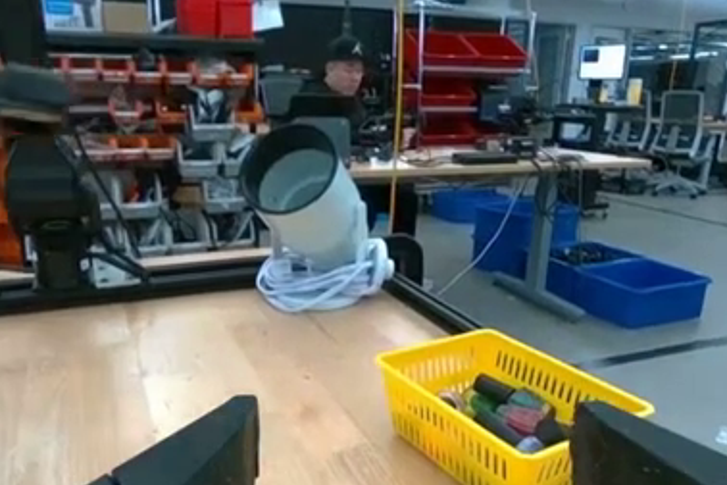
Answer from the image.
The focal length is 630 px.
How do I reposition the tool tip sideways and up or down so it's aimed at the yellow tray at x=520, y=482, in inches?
Right 3.3 in and down 5.9 in.
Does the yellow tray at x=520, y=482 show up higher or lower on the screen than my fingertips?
Lower.
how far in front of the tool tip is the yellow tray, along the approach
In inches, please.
Around 7.6 in.
